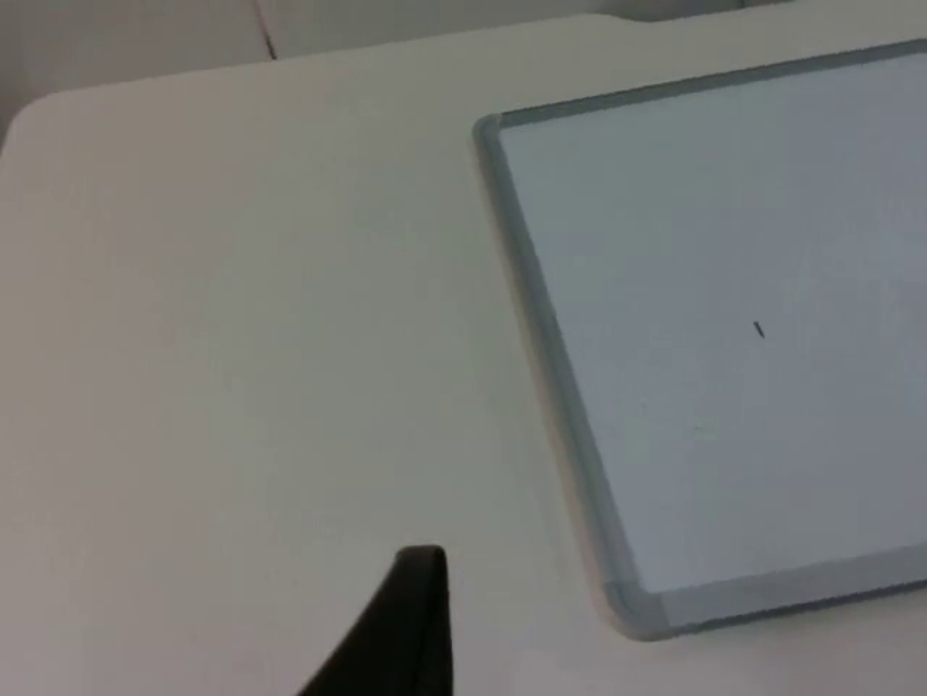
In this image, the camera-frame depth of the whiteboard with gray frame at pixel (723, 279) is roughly 52 centimeters.
